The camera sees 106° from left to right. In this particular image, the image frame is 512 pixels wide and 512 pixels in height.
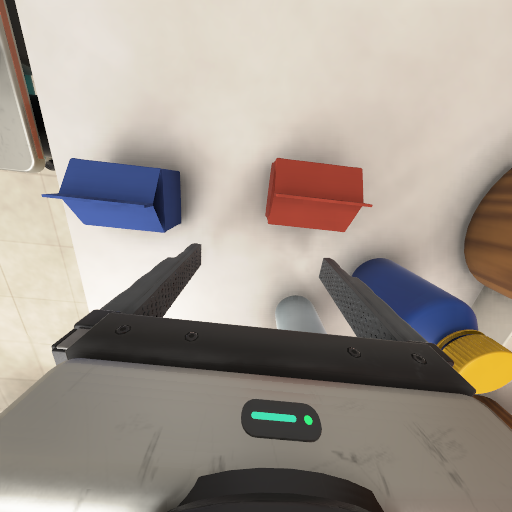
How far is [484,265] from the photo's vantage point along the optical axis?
22.7cm

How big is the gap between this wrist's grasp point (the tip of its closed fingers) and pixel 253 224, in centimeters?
5.5

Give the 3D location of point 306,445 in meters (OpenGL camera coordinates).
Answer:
(0.011, -0.041, -0.042)

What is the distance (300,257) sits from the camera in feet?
0.84

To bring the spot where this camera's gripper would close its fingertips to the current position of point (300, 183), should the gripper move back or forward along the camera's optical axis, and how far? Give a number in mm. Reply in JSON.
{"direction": "back", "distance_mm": 42}

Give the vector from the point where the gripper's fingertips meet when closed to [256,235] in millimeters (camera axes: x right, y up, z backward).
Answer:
(-5, 31, -36)

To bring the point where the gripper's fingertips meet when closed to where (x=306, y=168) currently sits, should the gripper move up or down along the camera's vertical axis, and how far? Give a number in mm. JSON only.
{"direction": "up", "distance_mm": 82}

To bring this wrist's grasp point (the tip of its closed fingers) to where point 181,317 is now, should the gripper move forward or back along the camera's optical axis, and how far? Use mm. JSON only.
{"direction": "forward", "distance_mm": 80}

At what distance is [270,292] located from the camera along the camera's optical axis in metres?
0.27

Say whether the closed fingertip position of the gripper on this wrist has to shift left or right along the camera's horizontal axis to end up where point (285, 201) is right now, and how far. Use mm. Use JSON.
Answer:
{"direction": "right", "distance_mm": 20}

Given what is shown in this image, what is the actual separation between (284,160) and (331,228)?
7.8 cm

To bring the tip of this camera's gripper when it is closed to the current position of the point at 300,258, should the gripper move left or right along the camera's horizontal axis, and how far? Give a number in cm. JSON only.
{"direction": "right", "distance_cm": 5.3}

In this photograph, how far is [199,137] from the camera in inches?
8.09

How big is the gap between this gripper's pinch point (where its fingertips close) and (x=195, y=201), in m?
0.11

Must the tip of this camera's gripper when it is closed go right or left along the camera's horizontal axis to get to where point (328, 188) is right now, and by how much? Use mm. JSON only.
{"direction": "right", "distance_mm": 57}

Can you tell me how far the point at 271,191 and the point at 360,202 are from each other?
0.08m

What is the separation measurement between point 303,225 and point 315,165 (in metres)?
0.05

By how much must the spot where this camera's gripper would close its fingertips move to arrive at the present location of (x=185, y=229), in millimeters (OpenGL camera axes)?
(-94, 39, -33)

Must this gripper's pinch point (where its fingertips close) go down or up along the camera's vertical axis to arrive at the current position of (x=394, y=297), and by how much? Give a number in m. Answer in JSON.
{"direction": "down", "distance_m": 0.035}

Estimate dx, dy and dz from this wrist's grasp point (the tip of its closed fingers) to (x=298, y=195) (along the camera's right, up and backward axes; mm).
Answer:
(30, 57, 45)
